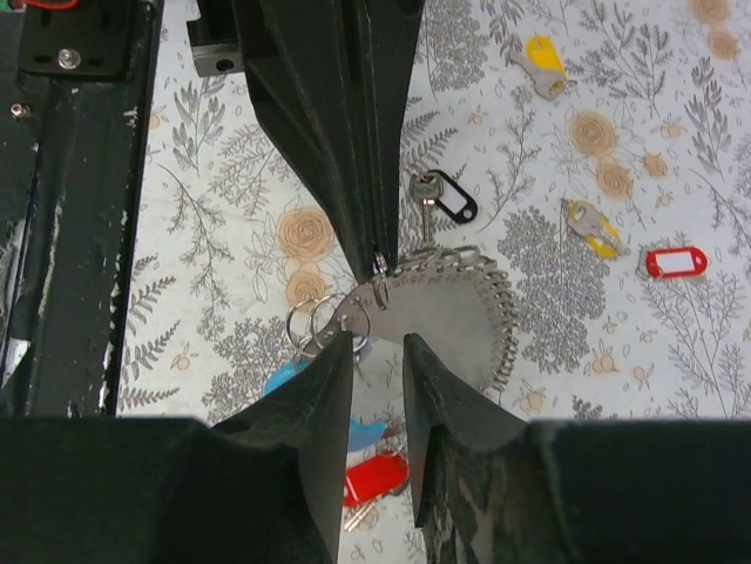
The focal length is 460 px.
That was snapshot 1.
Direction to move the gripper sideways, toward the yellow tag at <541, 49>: right.
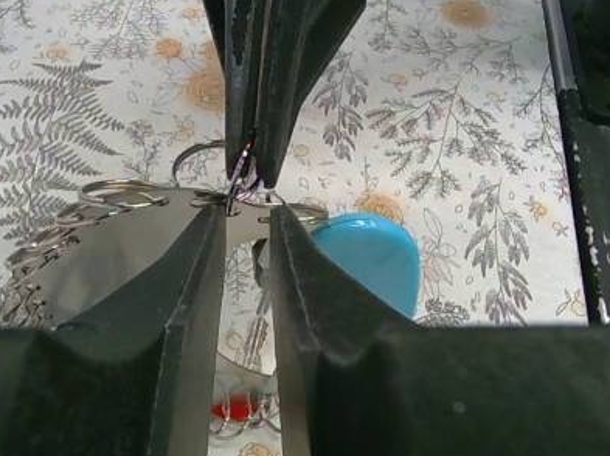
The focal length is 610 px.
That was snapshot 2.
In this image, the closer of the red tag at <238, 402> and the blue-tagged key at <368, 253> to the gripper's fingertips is the blue-tagged key.
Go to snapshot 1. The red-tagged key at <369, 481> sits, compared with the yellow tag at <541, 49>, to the left in the photo.
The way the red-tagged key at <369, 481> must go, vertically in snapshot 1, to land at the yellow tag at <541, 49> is up.
